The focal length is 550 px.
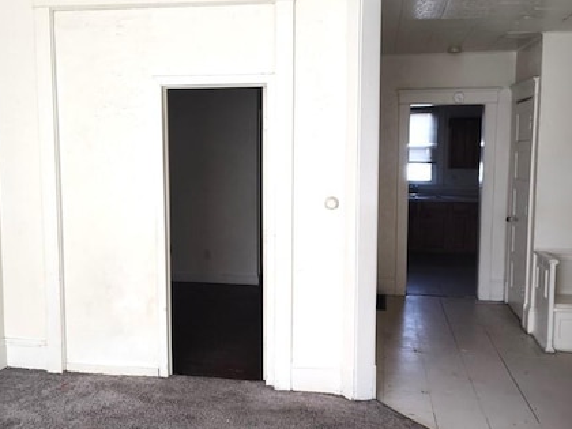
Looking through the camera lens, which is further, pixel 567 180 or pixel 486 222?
pixel 486 222

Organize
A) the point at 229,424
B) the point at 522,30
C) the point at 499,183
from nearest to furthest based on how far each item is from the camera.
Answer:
the point at 229,424 → the point at 522,30 → the point at 499,183

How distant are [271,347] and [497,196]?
3.25 meters

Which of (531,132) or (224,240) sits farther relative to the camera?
(224,240)

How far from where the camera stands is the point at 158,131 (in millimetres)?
3400

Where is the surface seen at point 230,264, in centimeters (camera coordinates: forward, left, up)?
(601, 61, -55)

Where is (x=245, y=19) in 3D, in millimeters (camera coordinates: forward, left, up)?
(3272, 242, 1154)

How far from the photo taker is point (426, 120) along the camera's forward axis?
9242mm

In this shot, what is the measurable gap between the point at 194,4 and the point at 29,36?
1.07 metres

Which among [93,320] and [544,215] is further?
[544,215]

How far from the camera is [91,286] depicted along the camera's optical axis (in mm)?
3544

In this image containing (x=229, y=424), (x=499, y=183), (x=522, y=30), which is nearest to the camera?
(x=229, y=424)

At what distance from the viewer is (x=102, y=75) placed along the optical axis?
3399 millimetres

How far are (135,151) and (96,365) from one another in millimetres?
1433

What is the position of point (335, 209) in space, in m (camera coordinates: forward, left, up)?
(3.27, -0.29, 0.03)

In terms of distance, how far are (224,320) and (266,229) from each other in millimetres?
1636

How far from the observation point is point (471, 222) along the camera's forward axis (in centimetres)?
816

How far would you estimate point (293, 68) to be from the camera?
322cm

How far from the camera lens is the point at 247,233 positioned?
5.98 m

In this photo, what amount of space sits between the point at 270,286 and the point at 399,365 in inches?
45.9

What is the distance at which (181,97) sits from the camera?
19.2 feet

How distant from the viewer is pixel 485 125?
5560 mm

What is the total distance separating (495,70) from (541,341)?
262 cm
